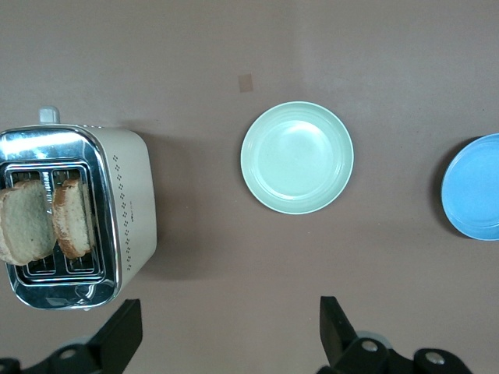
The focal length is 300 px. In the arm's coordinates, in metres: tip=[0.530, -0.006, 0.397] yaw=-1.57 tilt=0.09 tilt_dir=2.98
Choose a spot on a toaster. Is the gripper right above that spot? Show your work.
Toaster: pixel (129, 202)
Going straight down, the gripper lands at: (249, 186)
Error right in the picture ≈ -0.174 m
Error up in the picture ≈ -0.003 m
Picture right, in the arm's axes = (cos(yaw), sin(yaw)) = (cos(-1.57), sin(-1.57)) = (0.001, -1.000)
Picture up, in the arm's axes = (-sin(yaw), cos(yaw)) = (1.000, 0.001)
Move = error right * picture right + error up * picture up = -0.174 * (0.001, -1.000) + (-0.003) * (1.000, 0.001) = (-0.003, 0.174) m
Target = tip + move = (0.530, -0.006) + (-0.003, 0.174) = (0.527, 0.168) m
Distance to move = sqrt((-0.003)^2 + 0.174^2) = 0.174 m
Lined up (within 0.02 m)? 0.174 >= 0.02, so no
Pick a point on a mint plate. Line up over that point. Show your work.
Mint plate: pixel (296, 156)
Going straight down, the gripper lands at: (249, 186)
Error right in the picture ≈ 0.086 m
Error up in the picture ≈ 0.052 m
Picture right, in the arm's axes = (cos(yaw), sin(yaw)) = (cos(-1.57), sin(-1.57)) = (0.001, -1.000)
Picture up, in the arm's axes = (-sin(yaw), cos(yaw)) = (1.000, 0.001)
Move = error right * picture right + error up * picture up = 0.086 * (0.001, -1.000) + 0.052 * (1.000, 0.001) = (0.052, -0.086) m
Target = tip + move = (0.530, -0.006) + (0.052, -0.086) = (0.582, -0.092) m
Distance to move = sqrt(0.052^2 + (-0.086)^2) = 0.100 m
Lined up to begin with (within 0.02 m)? 0.100 >= 0.02, so no
